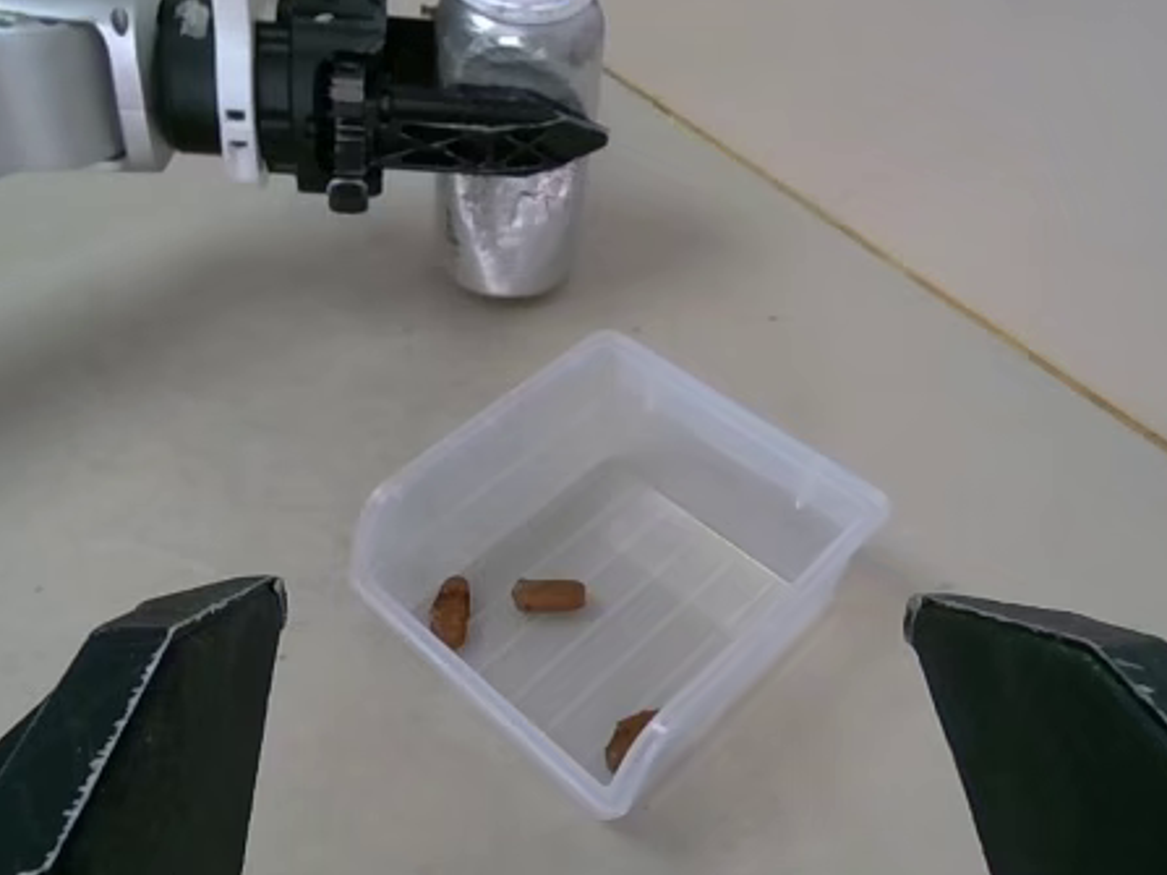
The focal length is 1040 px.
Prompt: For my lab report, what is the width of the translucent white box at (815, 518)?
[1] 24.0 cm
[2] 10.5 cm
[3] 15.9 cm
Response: 2

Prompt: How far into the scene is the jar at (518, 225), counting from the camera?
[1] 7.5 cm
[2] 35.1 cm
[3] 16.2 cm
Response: 2

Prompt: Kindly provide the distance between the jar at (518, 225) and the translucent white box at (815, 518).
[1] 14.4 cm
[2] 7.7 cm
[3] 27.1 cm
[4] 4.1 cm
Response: 1

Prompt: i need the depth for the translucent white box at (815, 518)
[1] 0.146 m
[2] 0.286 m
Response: 2

